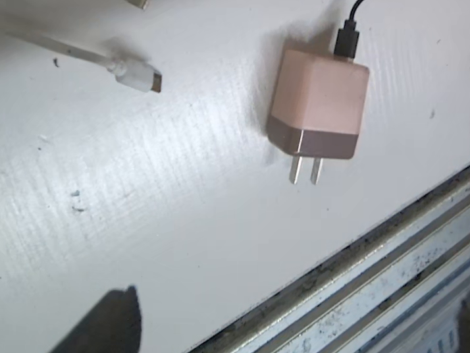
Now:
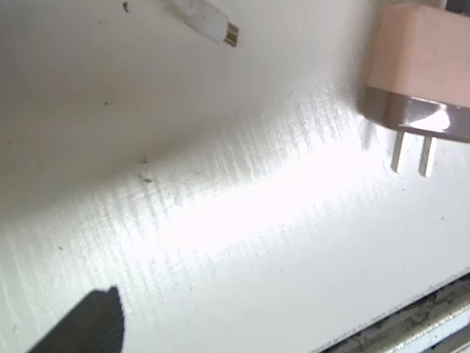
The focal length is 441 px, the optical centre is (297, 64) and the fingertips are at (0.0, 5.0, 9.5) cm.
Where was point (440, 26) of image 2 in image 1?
[329, 72]
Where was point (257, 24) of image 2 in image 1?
[178, 70]
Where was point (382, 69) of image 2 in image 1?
[283, 107]
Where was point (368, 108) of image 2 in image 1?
[272, 134]
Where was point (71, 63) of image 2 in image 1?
[4, 116]
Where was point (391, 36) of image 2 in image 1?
[291, 82]
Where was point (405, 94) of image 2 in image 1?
[301, 127]
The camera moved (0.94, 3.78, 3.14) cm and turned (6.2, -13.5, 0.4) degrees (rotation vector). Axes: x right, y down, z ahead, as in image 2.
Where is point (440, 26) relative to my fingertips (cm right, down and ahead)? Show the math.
In image 1: (329, 72)
Lens distortion: small
With the camera's turn undone = (329, 72) rotated by (-6.2, 13.5, -0.4) degrees = (438, 121)
Shift in y = 121 - 26 = 95 px
Pixels from centre = 121 - 64 = 57 px
Depth = (focal length * move down - pixels from centre * move ahead) / shift = (441 * 3.78 - 57 * 3.14) / 95 = (1666.98 - 178.98) / 95 = 1488 / 95 = 15.7 cm
Right of the camera = (x - centre x) * depth / focal length = (440 - 297) * 15.7 / 441 = 5.1 cm
Down from the camera = (y - centre y) * depth / focal length = (26 - 64) * 15.7 / 441 = -1.4 cm
From the fingertips = (right, down, depth) - fingertips = (5.1, -1.4, 15.7) - (0.0, 5.0, 9.5) = (5.1, -6.4, 6.2) cm
Between the fingers? no
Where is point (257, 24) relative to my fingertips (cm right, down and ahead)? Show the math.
In image 1: (178, 70)
Lens distortion: small
With the camera's turn undone = (178, 70) rotated by (-6.2, 13.5, -0.4) degrees = (285, 118)
Shift in y = 118 - 24 = 94 px
Pixels from centre = 118 - 64 = 54 px
Depth = (focal length * move down - pixels from centre * move ahead) / shift = (441 * 3.78 - 54 * 3.14) / 94 = (1666.98 - 169.56) / 94 = 1497.42 / 94 = 15.9 cm
Right of the camera: about -1.5 cm
Down from the camera: about -1.3 cm
From the fingertips = (right, down, depth) - fingertips = (-1.5, -1.3, 15.9) - (0.0, 5.0, 9.5) = (-1.5, -6.3, 6.4) cm
Between the fingers? no
